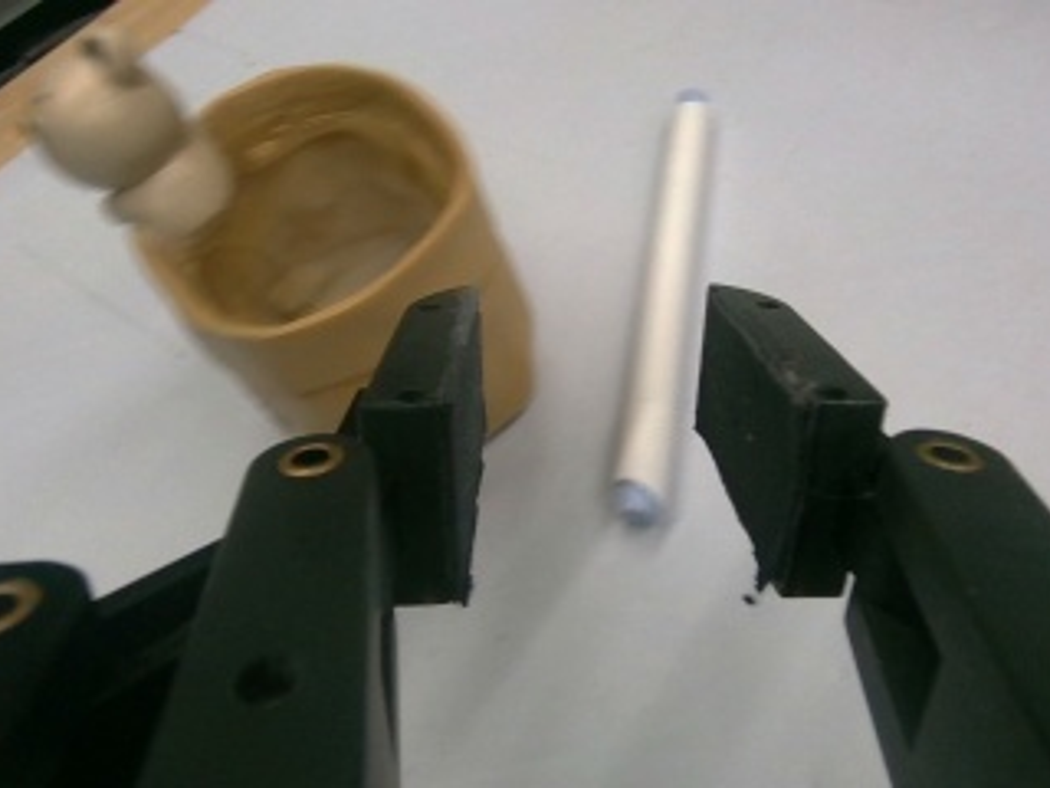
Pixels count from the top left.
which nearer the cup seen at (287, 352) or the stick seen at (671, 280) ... cup
